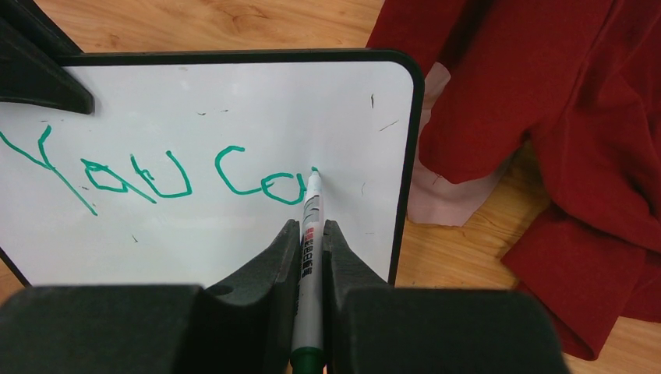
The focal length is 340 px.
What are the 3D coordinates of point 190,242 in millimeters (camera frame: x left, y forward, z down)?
(98, 239, 42)

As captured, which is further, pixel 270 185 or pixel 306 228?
pixel 270 185

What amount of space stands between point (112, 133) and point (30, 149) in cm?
5.4

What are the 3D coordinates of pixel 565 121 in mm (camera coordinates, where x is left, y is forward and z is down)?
(-141, 195, -37)

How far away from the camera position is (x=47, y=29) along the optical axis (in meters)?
0.16

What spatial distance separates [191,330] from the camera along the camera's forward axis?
0.03 m

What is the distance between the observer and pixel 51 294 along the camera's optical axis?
0.112 feet

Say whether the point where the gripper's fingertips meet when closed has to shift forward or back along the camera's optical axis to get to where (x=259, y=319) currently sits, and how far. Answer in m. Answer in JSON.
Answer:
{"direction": "back", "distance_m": 0.104}

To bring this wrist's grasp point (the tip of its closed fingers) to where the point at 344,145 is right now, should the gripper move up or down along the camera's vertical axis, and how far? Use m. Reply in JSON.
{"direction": "up", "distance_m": 0.042}

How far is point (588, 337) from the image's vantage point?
27.1 centimetres

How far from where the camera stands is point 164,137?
19.0cm

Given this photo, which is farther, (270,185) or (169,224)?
(169,224)

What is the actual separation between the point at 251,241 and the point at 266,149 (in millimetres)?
79

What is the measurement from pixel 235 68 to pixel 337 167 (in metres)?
0.08

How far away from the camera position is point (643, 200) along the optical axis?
295 mm

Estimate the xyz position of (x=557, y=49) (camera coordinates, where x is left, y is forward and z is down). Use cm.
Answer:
(-10.9, 15.7, -6.4)

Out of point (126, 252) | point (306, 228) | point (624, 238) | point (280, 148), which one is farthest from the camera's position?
point (624, 238)

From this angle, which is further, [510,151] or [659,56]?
[659,56]

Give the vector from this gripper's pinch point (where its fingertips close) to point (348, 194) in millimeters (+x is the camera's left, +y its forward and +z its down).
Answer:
(-20, 64, -13)

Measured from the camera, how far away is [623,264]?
0.28 metres

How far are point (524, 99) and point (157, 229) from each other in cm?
24.4

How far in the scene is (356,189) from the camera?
8.33 inches

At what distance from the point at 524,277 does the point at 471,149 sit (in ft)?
0.54

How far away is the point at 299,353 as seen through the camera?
0.07 m

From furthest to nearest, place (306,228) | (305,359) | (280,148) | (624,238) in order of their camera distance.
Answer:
1. (624,238)
2. (280,148)
3. (306,228)
4. (305,359)

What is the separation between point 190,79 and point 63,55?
0.207 ft

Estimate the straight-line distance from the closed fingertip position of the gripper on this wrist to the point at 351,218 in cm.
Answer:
8.0
